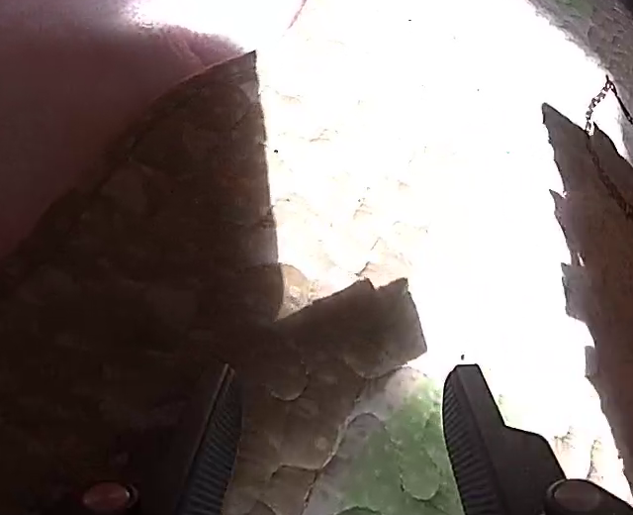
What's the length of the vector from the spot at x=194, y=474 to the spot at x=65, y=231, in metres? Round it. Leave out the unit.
0.08
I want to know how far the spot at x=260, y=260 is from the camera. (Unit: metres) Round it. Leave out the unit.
0.16
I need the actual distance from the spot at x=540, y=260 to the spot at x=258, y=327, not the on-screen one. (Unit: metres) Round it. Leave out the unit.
0.13
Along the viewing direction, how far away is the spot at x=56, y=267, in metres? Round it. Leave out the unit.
0.13
